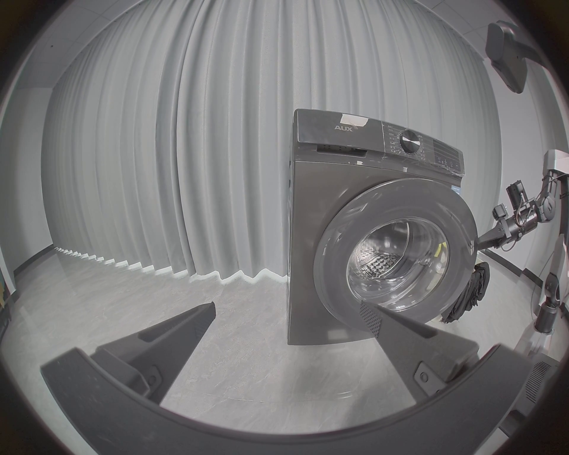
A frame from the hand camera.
larger camera distance point (284, 151) or point (170, 230)	point (170, 230)
lens-to-point (355, 357) distance (centimeters)	50.6
true distance point (355, 357) to point (150, 279) (centimeters)	139.9
viewer distance to point (227, 197) (centimeters)	90.3
point (257, 307) range from camera (centimeters)	80.3
